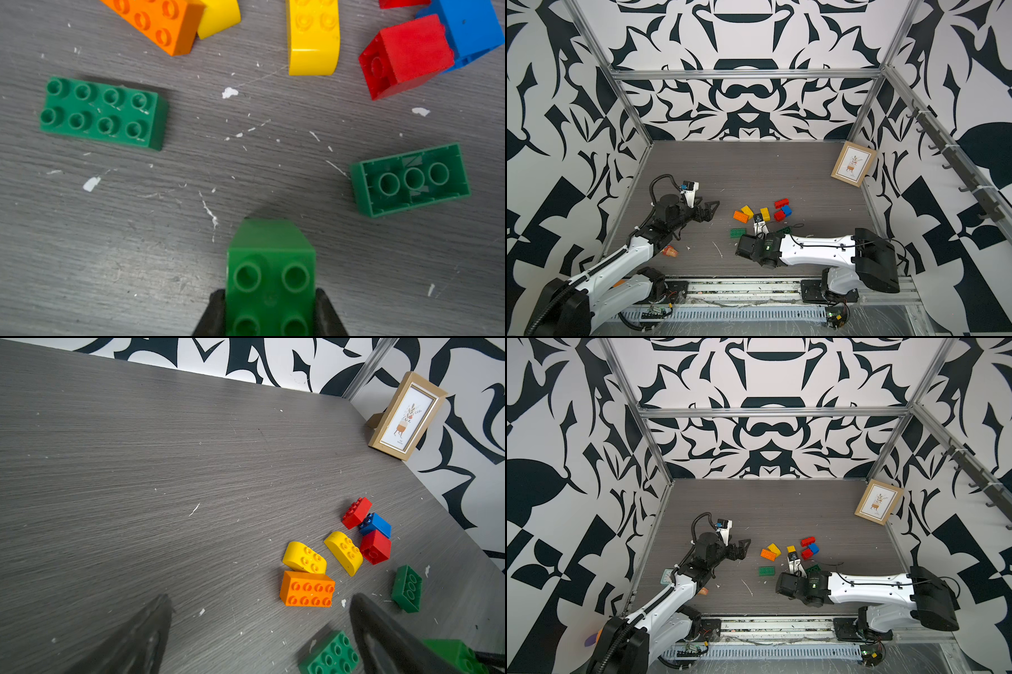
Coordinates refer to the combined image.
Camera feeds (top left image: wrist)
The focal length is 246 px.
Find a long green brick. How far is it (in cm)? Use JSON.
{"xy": [102, 112], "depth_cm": 14.4}
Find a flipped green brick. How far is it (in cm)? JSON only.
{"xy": [410, 181], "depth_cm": 15.2}
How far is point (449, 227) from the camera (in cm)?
16.8
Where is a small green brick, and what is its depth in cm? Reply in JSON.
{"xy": [270, 282], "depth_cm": 8.3}
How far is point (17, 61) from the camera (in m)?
0.161
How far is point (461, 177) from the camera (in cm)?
14.8
